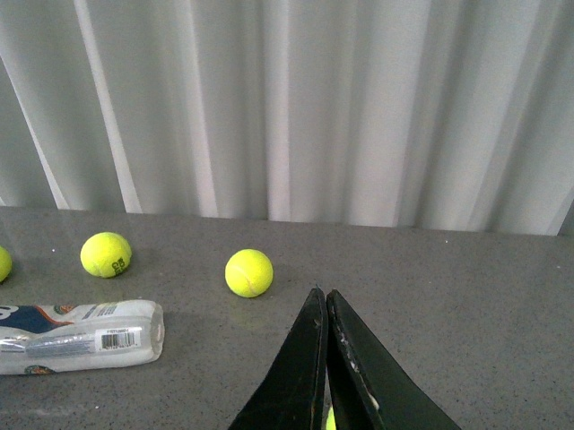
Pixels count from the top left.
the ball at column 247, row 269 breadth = 2.5in.
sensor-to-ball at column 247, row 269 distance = 19.2in.
